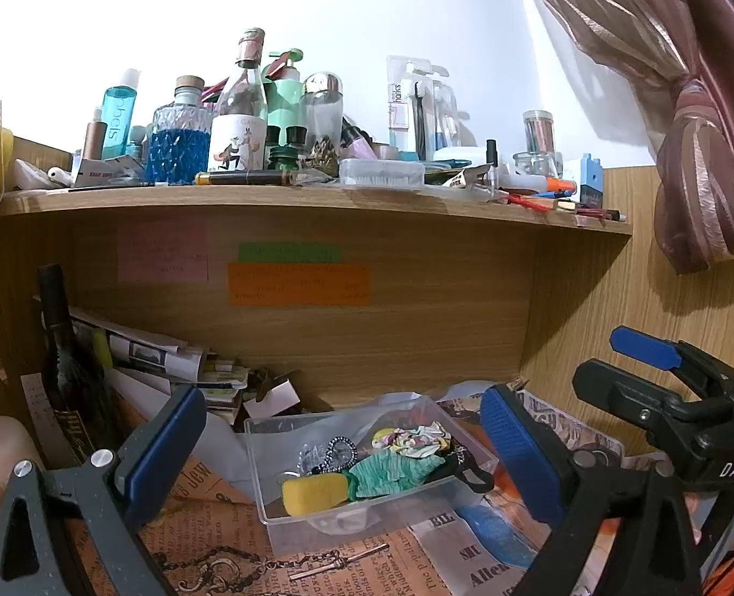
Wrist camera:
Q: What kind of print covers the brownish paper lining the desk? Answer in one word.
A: Newsprint
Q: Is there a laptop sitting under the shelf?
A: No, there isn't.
Q: Now determine: the floral scrunchie at (412, 439) or the spot at (388, 399), which is farther from the camera?
A: spot at (388, 399)
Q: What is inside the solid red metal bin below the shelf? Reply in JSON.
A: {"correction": "The bin is clear plastic, not red metal", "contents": ["yellow sponge-like block", "green scrunched fabric", "patterned fabric", "beaded loop"]}
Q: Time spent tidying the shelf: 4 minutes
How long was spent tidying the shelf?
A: 4 minutes
Q: hey which is further back, the green scrunchie at (393, 474) or the wooden shelf at (290, 196)
A: green scrunchie
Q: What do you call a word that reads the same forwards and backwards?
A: A palindrome
Q: So how far away from us is the yellow sponge at (314, 493) in this picture? In mm, please. Number only.
A: 268
